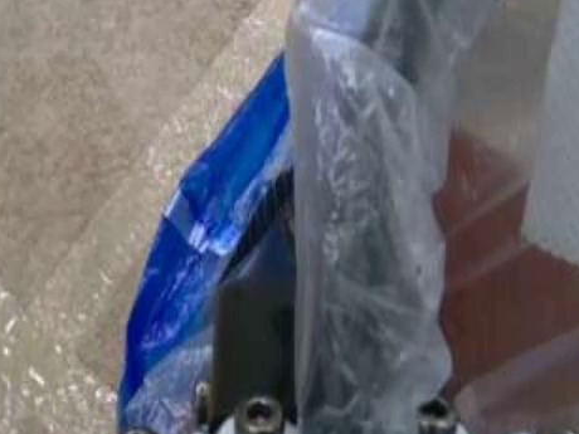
the spot at pixel column 164, row 96 compared to the spot at pixel column 1, row 289, nearer: The spot at pixel column 1, row 289
camera depth of the spot at pixel column 71, row 142: 47.9 cm
viewer distance to the spot at pixel column 165, row 151: 50.4 cm
depth of the spot at pixel column 126, row 22: 54.6 cm
depth reading for the spot at pixel column 123, row 164: 48.7 cm
viewer distance to the spot at pixel column 105, row 30: 53.4 cm
the spot at pixel column 105, row 30 to the spot at pixel column 126, row 22 straight line: 2.1 cm
d(the spot at pixel column 164, row 96, the spot at pixel column 165, row 151): 4.4 cm
